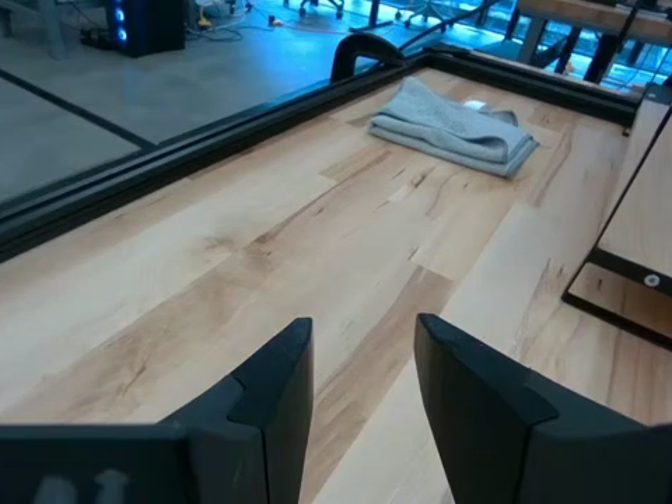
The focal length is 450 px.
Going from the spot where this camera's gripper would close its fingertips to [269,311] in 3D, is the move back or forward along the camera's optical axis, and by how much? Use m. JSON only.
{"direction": "forward", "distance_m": 0.155}

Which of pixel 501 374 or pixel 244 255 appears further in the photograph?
pixel 244 255

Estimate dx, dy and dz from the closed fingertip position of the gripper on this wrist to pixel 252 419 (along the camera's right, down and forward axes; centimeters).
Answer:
(-1.7, 0.2, -5.1)

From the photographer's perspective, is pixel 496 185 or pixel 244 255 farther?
pixel 496 185

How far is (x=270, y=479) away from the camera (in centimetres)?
6.1

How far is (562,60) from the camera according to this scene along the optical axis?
2.67 m

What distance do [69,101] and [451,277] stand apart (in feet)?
9.05

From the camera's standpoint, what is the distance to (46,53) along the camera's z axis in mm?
2962

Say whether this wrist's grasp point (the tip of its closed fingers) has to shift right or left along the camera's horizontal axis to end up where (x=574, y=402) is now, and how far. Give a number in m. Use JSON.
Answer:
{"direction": "right", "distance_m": 0.027}

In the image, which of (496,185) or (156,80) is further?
(156,80)

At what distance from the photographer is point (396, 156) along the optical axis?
1.480 ft

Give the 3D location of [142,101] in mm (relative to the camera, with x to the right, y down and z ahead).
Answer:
(-1109, -859, 2548)

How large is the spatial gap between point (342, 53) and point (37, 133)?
2.07 m

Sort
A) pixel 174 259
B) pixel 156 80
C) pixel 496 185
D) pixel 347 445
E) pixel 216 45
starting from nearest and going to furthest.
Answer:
1. pixel 347 445
2. pixel 174 259
3. pixel 496 185
4. pixel 156 80
5. pixel 216 45

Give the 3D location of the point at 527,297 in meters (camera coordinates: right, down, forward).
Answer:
(0.128, 0.031, 0.307)

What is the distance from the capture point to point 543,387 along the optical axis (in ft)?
0.23

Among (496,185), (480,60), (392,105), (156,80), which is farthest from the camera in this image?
(156,80)

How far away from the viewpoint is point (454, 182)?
42.4 cm

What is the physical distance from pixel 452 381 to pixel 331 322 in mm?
184

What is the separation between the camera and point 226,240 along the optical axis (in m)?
0.31

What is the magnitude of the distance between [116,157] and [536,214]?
2053 mm

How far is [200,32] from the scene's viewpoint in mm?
3786

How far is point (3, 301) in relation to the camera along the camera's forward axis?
241mm

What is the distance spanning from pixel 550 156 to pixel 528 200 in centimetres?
12.6

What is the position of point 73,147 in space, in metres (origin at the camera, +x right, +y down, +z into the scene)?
(-1.214, -0.482, 2.045)

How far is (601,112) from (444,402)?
0.69 meters

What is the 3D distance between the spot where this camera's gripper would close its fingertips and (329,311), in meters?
0.16
